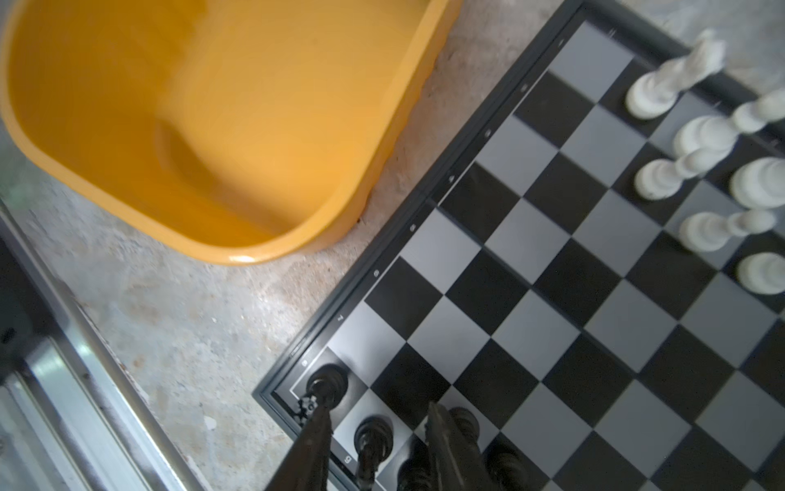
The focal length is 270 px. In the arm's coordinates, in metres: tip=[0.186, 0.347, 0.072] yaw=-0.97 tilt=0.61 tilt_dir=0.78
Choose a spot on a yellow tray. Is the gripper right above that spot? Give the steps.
Yellow tray: pixel (219, 116)
Going straight down, the gripper lands at: (384, 389)
Error right in the picture ~ -0.103 m
Error up in the picture ~ 0.146 m
Picture right, in the arm's axes = (cos(yaw), sin(yaw)) = (cos(-0.97), sin(-0.97)) = (0.565, -0.825)
Picture up, in the arm's axes = (-sin(yaw), cos(yaw)) = (0.825, 0.565)
Move = error right * picture right + error up * picture up = -0.103 * (0.565, -0.825) + 0.146 * (0.825, 0.565) = (0.062, 0.167) m
New position = tip + move = (0.186, 0.347) + (0.062, 0.167) = (0.248, 0.514) m
Distance to move = sqrt(0.062**2 + 0.167**2) = 0.178 m
Lined up (within 0.02 m)? 0.178 >= 0.02, so no
